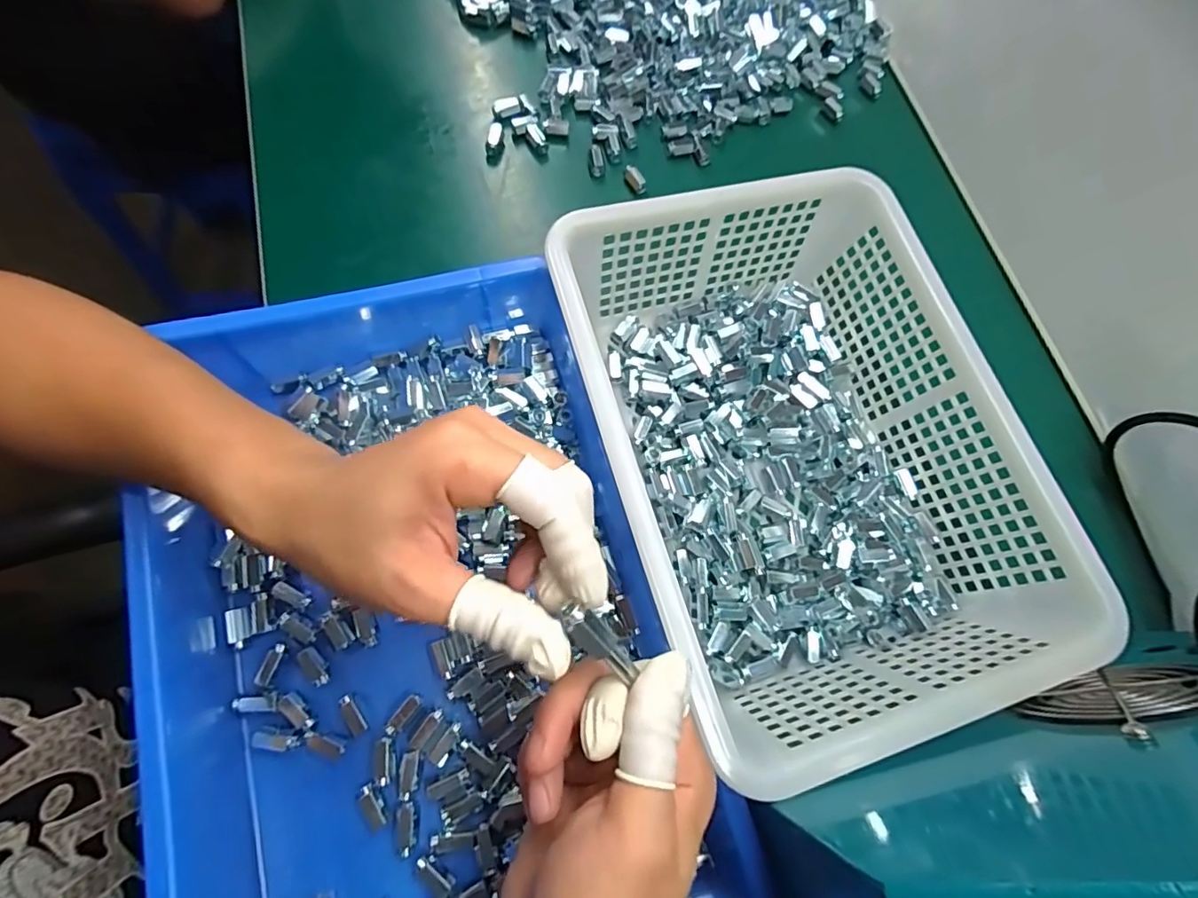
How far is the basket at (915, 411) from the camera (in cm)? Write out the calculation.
Endpoints: (714, 190), (939, 736)
Physical span ≈ 36.0 cm
Span in the image = √((939 - 714)² + (736 - 190)²) = 591 px
Focal length ≈ 540 px
Depth = focal length × physical span / span in the image = 540 × 36.0 / 591 = 32.9 cm
